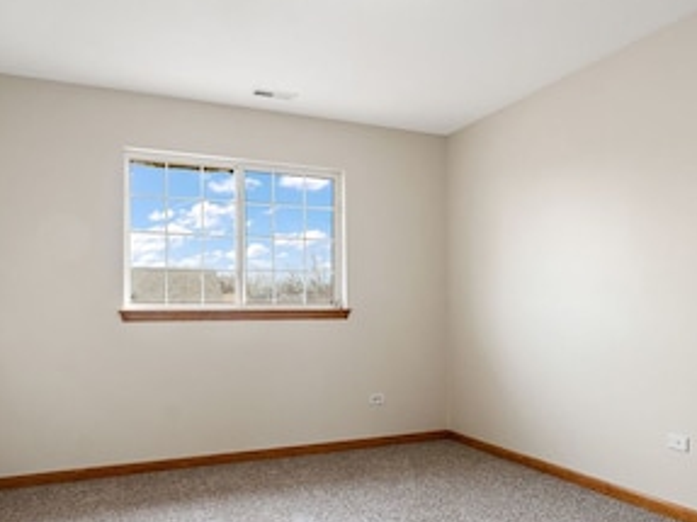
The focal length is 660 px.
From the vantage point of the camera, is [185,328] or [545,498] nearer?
[545,498]

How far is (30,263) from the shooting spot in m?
4.43

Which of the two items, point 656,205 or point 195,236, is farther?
point 195,236

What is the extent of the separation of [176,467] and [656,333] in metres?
3.25

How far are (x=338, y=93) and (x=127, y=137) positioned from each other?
1.44 m

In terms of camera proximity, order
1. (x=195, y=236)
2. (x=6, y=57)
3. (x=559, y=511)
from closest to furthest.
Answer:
(x=559, y=511)
(x=6, y=57)
(x=195, y=236)

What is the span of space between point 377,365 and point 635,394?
218cm

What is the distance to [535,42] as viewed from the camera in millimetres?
3699

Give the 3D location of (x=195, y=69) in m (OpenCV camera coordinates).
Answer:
(-0.90, -1.15, 4.26)

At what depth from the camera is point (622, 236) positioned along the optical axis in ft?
12.1

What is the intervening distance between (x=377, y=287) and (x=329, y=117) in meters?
1.36

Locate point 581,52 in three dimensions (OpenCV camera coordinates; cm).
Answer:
(137, -121, 382)

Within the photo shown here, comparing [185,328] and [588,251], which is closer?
[588,251]

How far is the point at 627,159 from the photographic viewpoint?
3.68 meters

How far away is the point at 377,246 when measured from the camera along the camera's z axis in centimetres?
529

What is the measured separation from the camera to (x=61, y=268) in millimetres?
4497

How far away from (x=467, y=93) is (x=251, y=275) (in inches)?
80.7

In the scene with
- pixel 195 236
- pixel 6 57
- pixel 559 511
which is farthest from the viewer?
pixel 195 236

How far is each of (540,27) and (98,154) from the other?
2919mm

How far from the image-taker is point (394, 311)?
530 centimetres

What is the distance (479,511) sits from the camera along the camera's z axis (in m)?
3.48

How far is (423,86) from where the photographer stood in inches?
175

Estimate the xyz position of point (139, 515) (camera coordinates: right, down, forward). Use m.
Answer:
(-1.10, 1.37, 3.60)
